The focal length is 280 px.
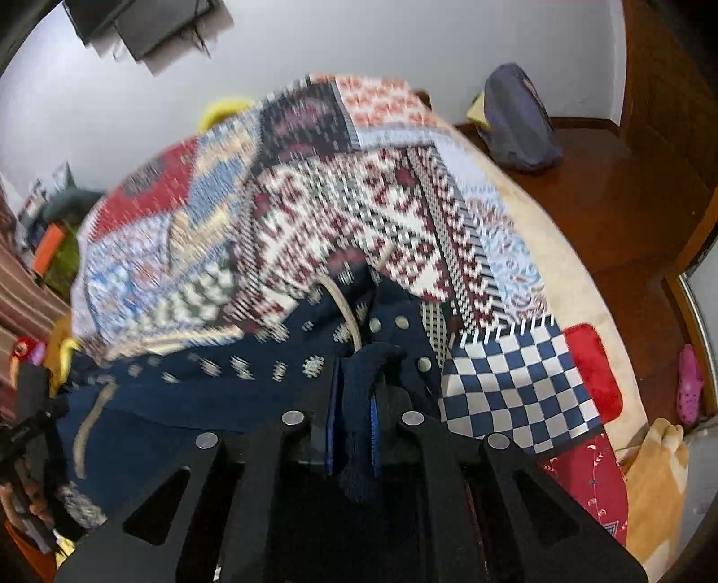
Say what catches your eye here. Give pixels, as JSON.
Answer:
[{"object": "red mat", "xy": [592, 372]}, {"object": "pink shoe", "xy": [689, 385]}]

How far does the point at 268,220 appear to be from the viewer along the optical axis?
10.16 inches

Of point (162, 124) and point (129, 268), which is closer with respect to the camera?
point (129, 268)

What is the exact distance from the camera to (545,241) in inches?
8.54

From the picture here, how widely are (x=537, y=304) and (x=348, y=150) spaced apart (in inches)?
9.63

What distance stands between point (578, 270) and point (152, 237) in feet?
1.858

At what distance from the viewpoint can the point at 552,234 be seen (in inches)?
8.87

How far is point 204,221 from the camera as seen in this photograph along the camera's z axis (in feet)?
1.075

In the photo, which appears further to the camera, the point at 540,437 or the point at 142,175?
the point at 142,175

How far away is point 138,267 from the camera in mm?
341

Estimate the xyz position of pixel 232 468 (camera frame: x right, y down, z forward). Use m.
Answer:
(-0.033, 0.048, 0.061)

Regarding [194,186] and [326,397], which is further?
[194,186]

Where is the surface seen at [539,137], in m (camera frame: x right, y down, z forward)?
(0.731, -0.616, 0.751)

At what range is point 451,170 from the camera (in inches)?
10.08

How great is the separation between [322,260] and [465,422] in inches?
7.05

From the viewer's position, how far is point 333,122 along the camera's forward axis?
0.302 metres

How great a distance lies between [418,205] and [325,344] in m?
0.167

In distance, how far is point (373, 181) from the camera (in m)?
0.259
